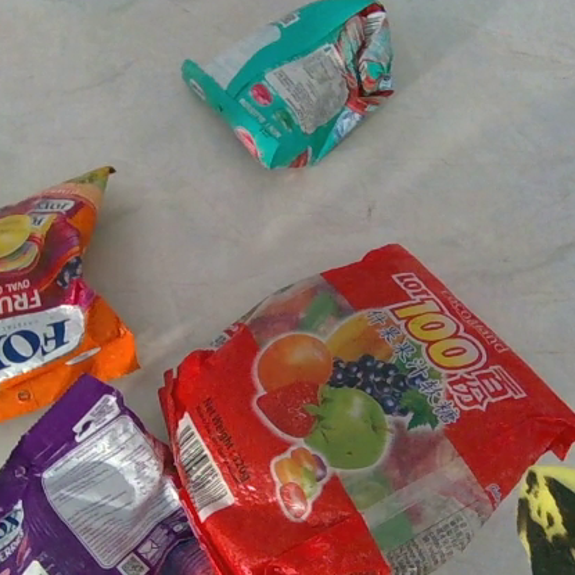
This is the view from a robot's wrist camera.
> If this photo is mirrored horizontally, which side of the green packet at (295, 85) will the purple packet at (86, 542) be on, left or right? Return JSON.
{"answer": "right"}
> After turning this image a quarter turn clockwise, is the orange packet at (21, 327) below or above the green packet at (295, 85)? Return JSON.
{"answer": "above"}
> Suppose a fan blew on the purple packet at (86, 542) from the side that faces the centre of the picture. Which way would it get pushed, right or left? Return JSON.
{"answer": "left"}
